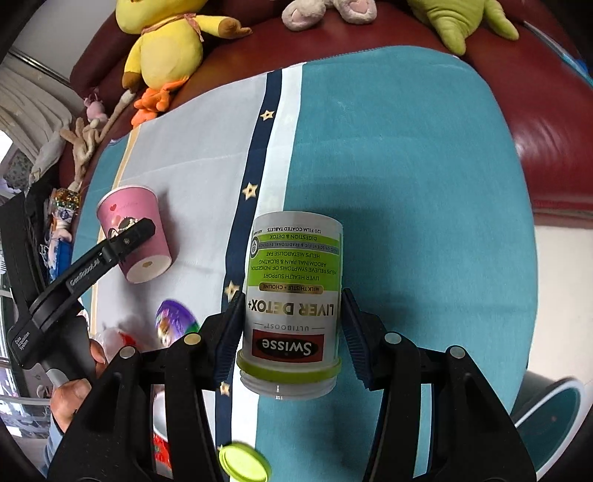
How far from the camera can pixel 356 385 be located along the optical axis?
129 mm

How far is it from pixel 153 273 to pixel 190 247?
0.050m

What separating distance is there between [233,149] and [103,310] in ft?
1.124

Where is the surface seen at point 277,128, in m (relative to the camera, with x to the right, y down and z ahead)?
(-0.015, -0.109, 0.204)

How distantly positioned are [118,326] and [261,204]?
0.942ft

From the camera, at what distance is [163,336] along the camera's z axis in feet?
0.570

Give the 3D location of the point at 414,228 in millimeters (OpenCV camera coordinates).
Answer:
(82, -7, 138)

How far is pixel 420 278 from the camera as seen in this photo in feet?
0.428

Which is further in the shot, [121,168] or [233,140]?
[121,168]

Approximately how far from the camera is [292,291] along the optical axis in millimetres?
93

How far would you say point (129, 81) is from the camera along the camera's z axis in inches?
16.31

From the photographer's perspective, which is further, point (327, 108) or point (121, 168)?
point (121, 168)

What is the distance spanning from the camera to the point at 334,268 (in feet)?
0.337

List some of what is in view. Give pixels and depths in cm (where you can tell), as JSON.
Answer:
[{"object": "round bin", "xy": [556, 419]}, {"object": "Swisse Liver Detox bottle", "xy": [293, 300], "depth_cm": 9.2}, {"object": "dark red sofa", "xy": [537, 122]}, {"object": "lime green lid", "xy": [242, 462]}]

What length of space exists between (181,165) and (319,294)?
24.6cm

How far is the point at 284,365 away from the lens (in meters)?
0.085

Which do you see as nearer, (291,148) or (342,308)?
(342,308)

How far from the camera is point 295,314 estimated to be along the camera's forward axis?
91 mm
